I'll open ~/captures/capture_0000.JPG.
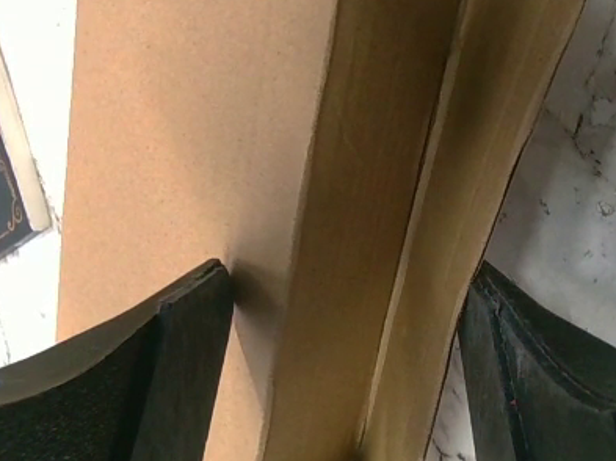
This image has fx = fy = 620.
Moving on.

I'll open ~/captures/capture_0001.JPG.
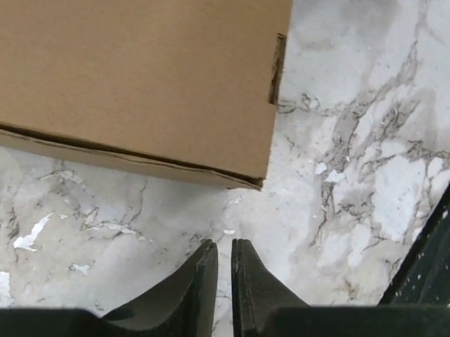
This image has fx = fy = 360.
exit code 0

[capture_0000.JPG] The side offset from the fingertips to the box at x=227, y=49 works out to 0.024 meters left.
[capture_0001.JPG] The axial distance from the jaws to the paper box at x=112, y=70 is 0.032 meters.
